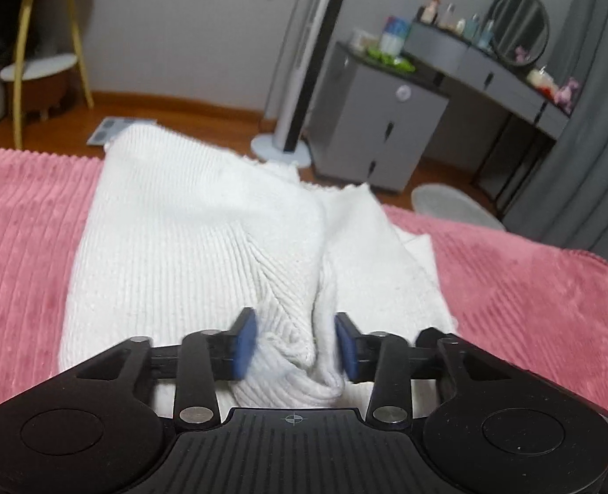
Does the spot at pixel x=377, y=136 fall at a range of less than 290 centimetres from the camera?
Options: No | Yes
Yes
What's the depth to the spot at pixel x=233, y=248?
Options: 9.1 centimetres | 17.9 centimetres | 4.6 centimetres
17.9 centimetres
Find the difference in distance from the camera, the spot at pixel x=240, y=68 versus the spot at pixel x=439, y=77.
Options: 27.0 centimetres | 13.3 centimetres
27.0 centimetres
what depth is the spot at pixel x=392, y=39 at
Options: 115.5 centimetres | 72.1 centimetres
115.5 centimetres
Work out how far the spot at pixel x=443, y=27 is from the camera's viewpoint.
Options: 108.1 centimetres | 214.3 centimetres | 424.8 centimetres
108.1 centimetres
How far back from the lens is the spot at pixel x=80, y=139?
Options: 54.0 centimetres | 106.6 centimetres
106.6 centimetres
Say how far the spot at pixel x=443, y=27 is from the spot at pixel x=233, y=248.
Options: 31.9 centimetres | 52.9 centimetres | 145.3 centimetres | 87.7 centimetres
145.3 centimetres
